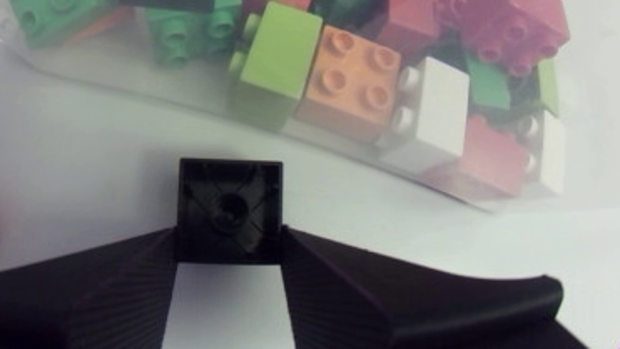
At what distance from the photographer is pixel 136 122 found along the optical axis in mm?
130

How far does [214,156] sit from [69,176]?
56mm

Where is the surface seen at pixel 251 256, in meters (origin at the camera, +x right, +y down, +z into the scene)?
(-0.016, 0.023, 0.105)

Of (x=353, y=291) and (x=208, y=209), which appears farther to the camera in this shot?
(x=208, y=209)

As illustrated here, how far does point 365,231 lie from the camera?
0.14 meters

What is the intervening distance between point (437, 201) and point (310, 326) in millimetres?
95

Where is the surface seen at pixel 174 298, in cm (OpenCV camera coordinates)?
(-4.5, 4.4, 12.2)

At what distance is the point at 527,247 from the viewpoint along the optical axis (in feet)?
0.54

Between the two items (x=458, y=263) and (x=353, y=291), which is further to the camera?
(x=458, y=263)

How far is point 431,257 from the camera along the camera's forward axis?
0.491 feet

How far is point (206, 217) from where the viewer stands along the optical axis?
10.3 centimetres

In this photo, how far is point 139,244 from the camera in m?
0.08

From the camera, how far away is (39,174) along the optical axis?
11.6cm

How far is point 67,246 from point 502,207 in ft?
0.56

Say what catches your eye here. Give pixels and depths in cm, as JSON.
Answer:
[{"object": "black brick", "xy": [228, 211], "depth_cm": 10.4}]

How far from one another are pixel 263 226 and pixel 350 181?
5.0 centimetres

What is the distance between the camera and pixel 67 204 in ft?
0.39

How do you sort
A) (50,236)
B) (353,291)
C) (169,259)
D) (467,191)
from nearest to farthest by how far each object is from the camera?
(353,291) < (169,259) < (50,236) < (467,191)
